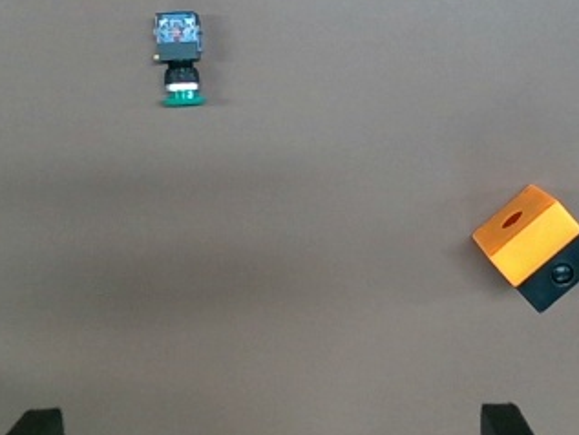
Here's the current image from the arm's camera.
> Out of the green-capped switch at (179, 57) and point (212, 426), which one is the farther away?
point (212, 426)
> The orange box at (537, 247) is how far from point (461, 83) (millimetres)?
156 millimetres
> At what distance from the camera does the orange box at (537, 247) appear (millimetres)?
562 millimetres
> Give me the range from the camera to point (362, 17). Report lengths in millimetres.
596 millimetres
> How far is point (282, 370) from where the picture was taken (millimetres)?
679 millimetres
